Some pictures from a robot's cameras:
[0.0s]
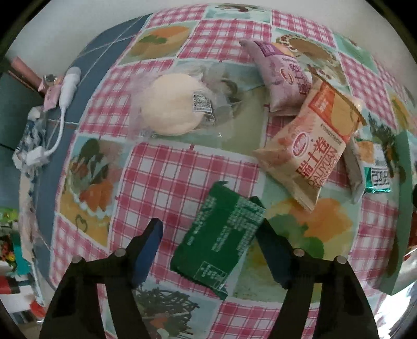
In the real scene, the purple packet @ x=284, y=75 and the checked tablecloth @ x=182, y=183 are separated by 13 cm, point to point.
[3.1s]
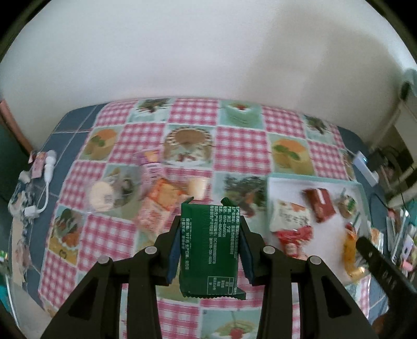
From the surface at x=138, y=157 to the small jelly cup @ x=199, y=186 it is 13 cm.
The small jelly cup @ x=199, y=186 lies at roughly 26 cm from the camera.
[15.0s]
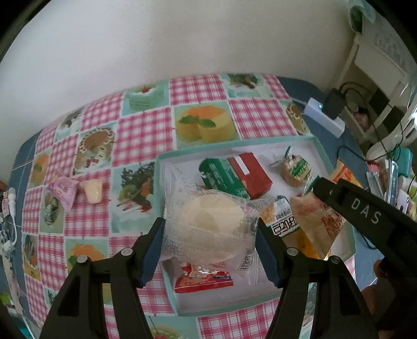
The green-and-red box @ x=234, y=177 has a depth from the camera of 21 cm.
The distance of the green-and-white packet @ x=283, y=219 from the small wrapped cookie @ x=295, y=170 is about 9 cm.
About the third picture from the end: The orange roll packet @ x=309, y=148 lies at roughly 9 cm from the camera.
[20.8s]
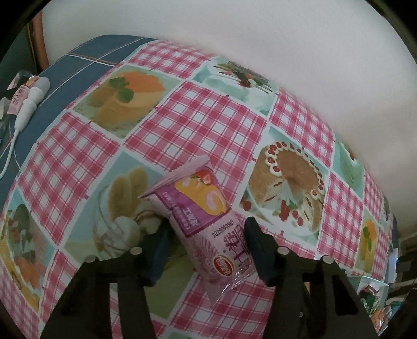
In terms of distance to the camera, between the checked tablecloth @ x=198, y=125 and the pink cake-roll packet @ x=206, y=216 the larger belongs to the checked tablecloth.
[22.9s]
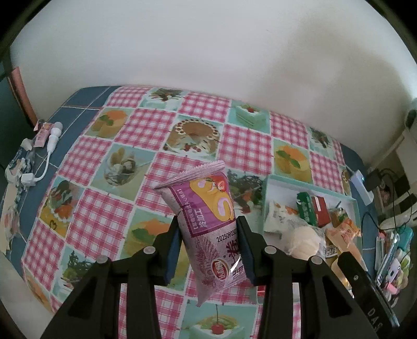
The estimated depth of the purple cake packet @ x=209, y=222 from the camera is 9 cm.
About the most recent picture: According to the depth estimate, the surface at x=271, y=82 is 36 cm from the camera.
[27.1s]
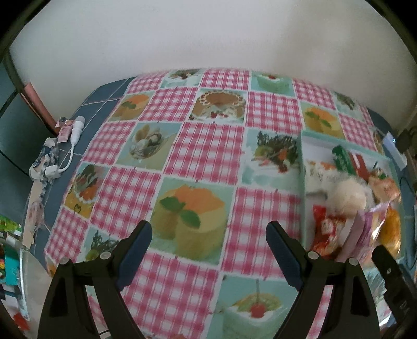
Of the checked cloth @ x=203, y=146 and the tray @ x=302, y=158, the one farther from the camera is the checked cloth.
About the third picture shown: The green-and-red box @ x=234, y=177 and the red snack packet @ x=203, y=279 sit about 13 cm from each other.
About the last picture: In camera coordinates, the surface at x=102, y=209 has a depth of 24 cm.
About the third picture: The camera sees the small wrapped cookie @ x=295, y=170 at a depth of 22 cm.
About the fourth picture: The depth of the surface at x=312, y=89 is 21 cm.
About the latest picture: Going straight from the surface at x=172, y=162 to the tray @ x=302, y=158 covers 21 cm.
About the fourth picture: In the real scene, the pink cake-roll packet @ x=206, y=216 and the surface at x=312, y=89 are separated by 29 cm, point to point.
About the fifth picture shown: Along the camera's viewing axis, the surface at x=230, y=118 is 38 cm out.
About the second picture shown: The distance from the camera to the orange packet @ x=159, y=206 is 23 cm.
